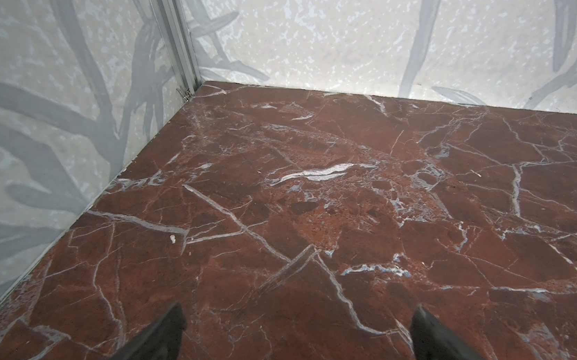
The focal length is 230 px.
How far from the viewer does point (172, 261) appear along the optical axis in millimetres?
195

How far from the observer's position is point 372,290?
0.175 m

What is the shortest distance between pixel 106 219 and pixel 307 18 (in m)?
0.366

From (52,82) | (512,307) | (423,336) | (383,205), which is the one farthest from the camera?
(52,82)

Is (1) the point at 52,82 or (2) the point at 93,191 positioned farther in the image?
(2) the point at 93,191

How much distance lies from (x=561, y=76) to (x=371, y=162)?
1.162 feet

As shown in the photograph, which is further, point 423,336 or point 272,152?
point 272,152

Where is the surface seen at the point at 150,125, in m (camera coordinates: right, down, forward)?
(-0.224, -0.083, 0.392)

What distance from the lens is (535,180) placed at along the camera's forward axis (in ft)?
0.820

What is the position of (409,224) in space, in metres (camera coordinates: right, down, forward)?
(0.114, 0.039, 0.215)

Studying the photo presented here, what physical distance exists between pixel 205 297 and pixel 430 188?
9.36 inches

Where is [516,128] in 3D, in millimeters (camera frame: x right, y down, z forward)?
(319, -67, 318)

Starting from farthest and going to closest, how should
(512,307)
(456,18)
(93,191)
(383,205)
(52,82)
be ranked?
(456,18) → (93,191) → (52,82) → (383,205) → (512,307)

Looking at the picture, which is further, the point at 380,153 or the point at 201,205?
the point at 380,153

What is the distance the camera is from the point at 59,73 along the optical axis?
0.260m

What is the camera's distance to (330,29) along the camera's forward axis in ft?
1.221

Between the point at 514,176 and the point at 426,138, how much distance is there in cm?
10.0

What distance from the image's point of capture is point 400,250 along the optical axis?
0.646ft

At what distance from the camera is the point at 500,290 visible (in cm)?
17.2

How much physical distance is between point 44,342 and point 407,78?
0.508 meters

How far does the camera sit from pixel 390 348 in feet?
0.490

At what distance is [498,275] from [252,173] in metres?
0.240

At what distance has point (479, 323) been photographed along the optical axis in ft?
0.519
